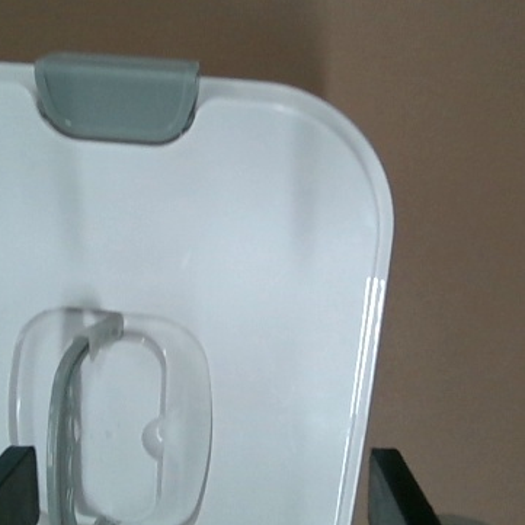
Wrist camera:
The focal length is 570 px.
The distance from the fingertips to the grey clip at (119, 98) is 5.7 inches.
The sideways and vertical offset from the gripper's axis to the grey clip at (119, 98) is 1.4 inches left and 4.8 inches up.
